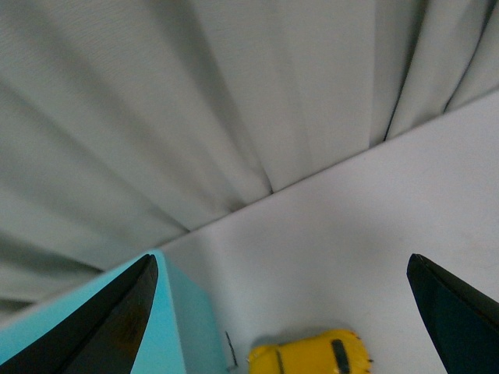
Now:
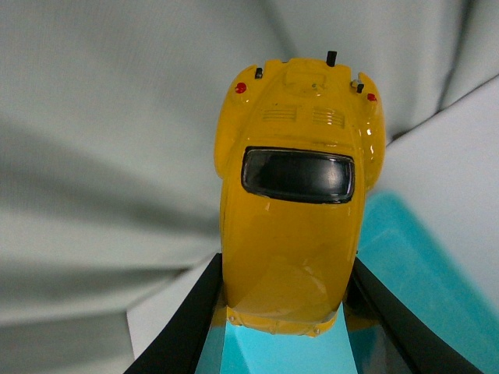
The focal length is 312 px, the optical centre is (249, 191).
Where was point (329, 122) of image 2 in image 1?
out of view
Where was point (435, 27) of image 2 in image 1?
[196, 119]
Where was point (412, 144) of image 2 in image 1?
[245, 216]
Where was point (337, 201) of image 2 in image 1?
moved
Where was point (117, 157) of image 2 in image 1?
out of view
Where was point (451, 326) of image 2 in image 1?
out of view
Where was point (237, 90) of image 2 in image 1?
moved
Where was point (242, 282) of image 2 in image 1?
moved
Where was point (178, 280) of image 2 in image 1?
[19, 311]
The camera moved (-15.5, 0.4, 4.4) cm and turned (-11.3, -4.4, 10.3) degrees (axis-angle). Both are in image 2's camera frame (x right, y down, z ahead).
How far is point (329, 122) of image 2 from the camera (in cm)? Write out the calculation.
Match in image 1: out of view, so can't triangulate
Depth by eye ≈ 7.4 cm
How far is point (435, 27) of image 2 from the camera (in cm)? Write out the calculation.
Match in image 1: (196, 119)
Lens distortion: small
With the camera's turn undone = (196, 119) rotated by (11.3, 4.4, -10.3) degrees = (199, 61)
Shift in x = 199 - 435 = -236 px
Pixels from centre = 199 - 249 = -50 px
Depth = (focal length × move right - pixels from centre × move ahead) / shift = (312 × (-15.5) - (-50) × 4.4) / (-236) = (-4836 - (-220)) / (-236) = -4616 / (-236) = 19.6 cm
